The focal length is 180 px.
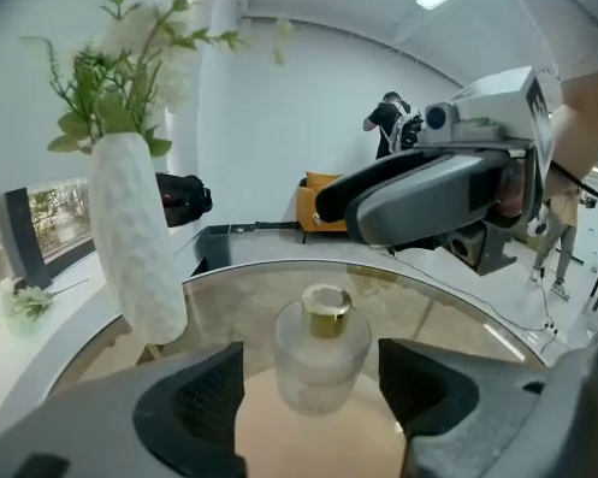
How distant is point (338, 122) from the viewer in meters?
2.24

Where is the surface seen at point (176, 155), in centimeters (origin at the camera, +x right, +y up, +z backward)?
(-81.3, 55.9, -104.2)

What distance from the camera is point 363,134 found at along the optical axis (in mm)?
2345

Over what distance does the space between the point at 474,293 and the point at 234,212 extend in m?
2.79

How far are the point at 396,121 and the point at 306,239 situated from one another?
5.153ft

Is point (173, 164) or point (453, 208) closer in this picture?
point (453, 208)

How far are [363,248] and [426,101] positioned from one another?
294.5cm

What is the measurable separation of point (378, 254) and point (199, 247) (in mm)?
1661

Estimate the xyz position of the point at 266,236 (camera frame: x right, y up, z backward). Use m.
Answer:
(-0.410, 0.033, -2.273)

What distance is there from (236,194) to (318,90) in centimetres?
174.5

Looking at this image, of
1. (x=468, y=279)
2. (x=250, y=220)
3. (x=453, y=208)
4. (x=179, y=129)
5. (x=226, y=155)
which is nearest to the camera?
(x=453, y=208)

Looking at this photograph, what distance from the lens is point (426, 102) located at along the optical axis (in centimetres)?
233.8

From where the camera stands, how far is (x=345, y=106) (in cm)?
218.2

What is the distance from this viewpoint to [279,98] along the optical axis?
2004 mm

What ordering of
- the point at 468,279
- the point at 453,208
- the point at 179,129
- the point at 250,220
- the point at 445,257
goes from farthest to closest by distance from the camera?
the point at 250,220
the point at 445,257
the point at 468,279
the point at 179,129
the point at 453,208

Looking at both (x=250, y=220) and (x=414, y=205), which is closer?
(x=414, y=205)

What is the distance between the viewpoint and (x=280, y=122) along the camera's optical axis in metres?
2.11

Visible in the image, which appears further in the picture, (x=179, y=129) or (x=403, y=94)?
(x=403, y=94)

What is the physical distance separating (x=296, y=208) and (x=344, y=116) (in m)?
1.47

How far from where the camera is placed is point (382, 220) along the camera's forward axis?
71 millimetres

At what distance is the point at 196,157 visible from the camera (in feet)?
3.55

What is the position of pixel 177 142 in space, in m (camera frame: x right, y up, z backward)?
(-0.800, 0.642, -1.018)

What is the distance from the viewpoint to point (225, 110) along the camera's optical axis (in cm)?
177.1
